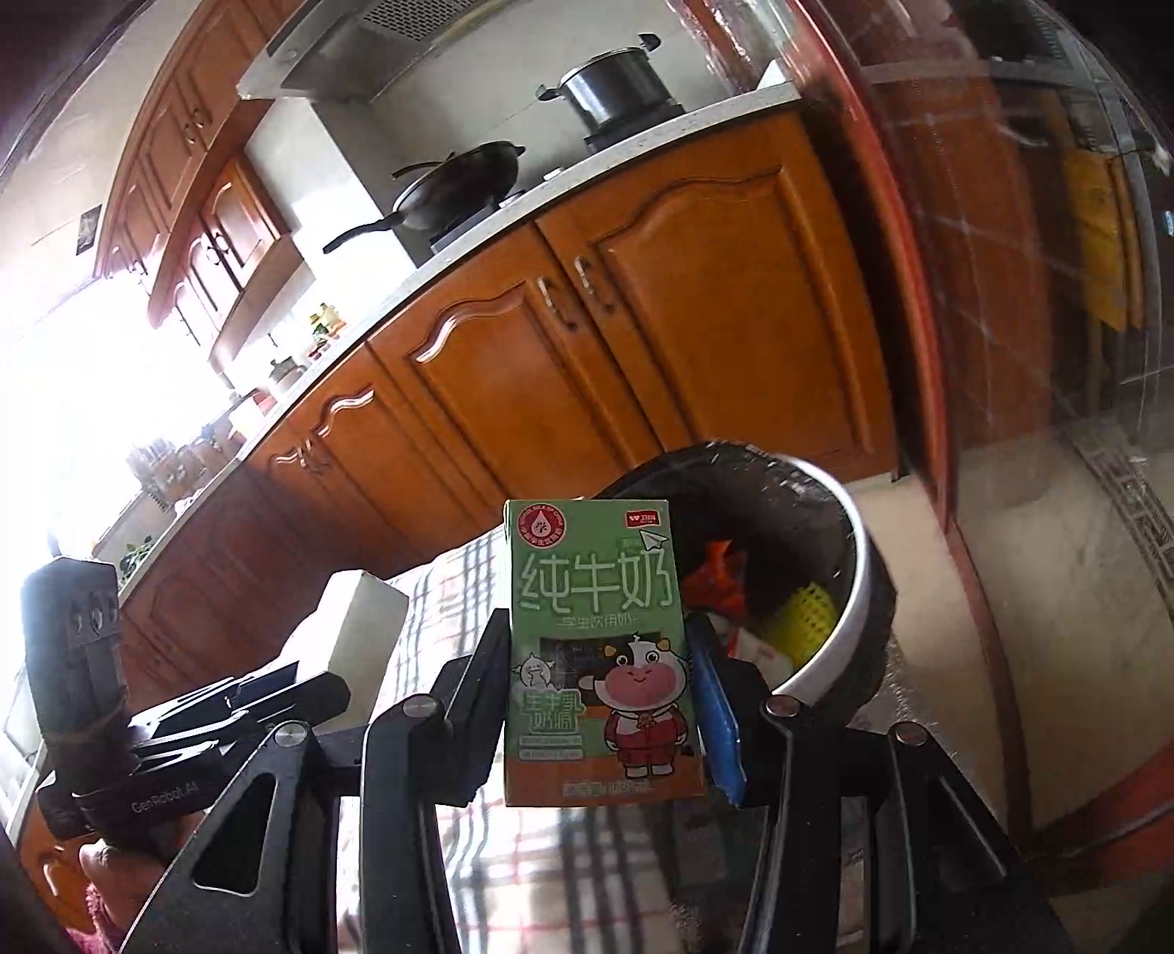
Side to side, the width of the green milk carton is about 4.1 cm.
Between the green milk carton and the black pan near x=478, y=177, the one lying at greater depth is the black pan.
